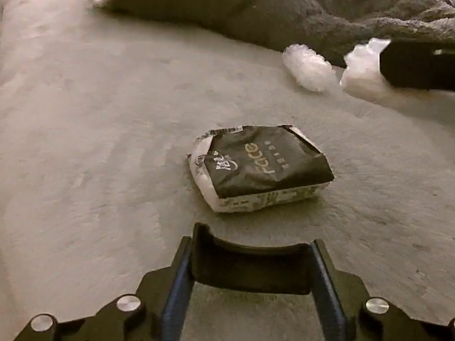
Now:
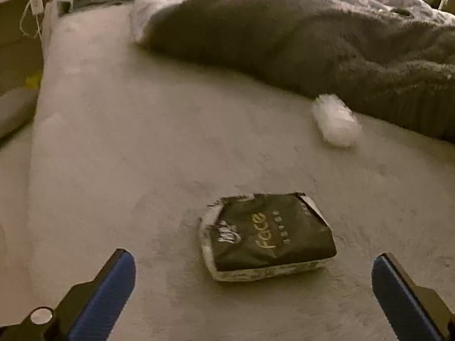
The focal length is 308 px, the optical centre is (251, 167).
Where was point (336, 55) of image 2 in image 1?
[303, 9]
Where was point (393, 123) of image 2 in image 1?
hidden
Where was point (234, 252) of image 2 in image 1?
[233, 178]
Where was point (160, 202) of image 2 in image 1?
[140, 143]
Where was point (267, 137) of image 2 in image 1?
[241, 83]
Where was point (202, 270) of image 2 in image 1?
[198, 204]
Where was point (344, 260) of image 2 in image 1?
[337, 189]
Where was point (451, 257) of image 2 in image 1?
[436, 188]
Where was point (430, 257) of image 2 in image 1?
[417, 188]
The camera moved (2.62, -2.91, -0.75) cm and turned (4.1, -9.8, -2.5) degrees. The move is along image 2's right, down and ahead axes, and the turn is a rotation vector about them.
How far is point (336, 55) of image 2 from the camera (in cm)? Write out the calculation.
Same point in image 1: (303, 9)
Lens distortion: too large to triangulate
Depth by eye ≈ 32.5 cm
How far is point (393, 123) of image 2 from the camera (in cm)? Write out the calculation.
Same point in image 1: hidden, so can't triangulate
Depth by eye ≈ 31.0 cm
